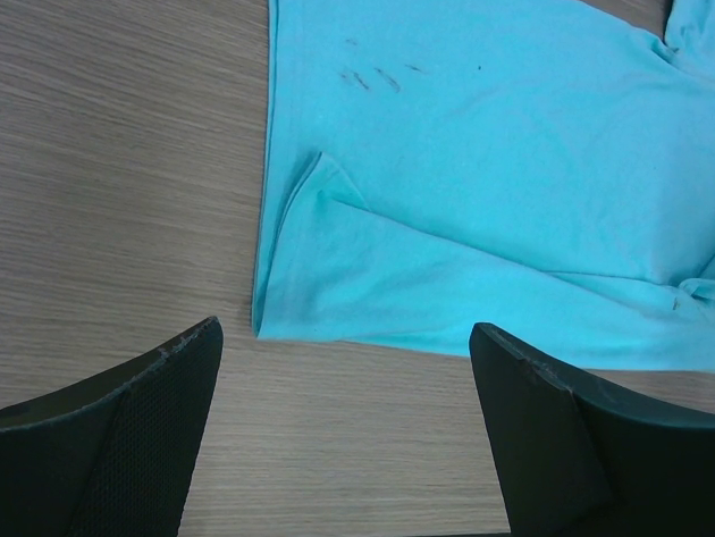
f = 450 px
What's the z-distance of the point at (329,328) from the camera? Close to 29.7 cm.
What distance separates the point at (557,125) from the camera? About 38.3 cm.
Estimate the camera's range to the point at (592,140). It's about 39.7 cm away.
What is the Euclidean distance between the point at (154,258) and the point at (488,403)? 22.4 cm or so.
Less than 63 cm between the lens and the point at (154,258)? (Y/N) Y
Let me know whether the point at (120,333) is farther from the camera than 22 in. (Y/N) N
